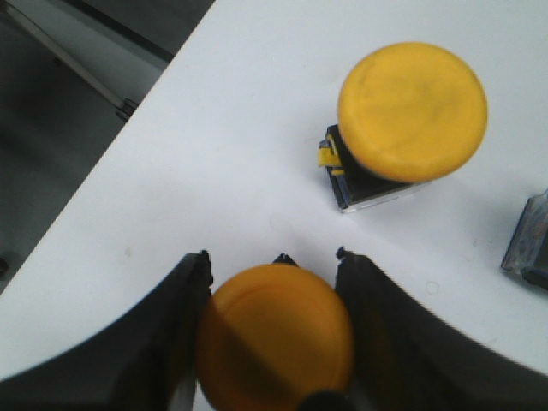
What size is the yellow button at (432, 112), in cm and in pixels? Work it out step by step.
Actual size ≈ 3.7 cm
Edge pixels: (338, 112), (486, 112)
Size in the image = 486 − 338 = 148 px
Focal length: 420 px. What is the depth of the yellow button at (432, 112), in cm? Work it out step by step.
Depth = focal length × actual size ÷ size in the image = 420 × 3.7 ÷ 148 = 10.5 cm
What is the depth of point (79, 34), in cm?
104.0
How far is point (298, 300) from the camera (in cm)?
10.0
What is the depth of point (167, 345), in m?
0.08
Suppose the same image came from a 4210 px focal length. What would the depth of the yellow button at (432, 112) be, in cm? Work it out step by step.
Depth = focal length × actual size ÷ size in the image = 4210 × 3.7 ÷ 148 = 105.2 cm
